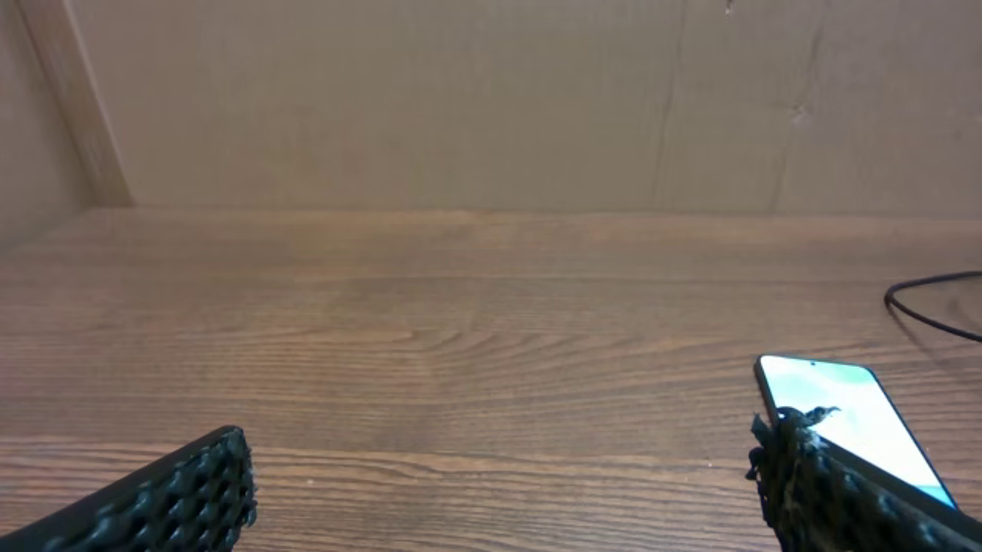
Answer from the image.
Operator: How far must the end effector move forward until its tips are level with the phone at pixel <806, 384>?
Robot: Around 7.9 inches
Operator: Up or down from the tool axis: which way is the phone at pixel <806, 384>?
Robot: Down
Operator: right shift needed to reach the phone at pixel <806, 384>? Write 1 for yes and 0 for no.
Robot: 1
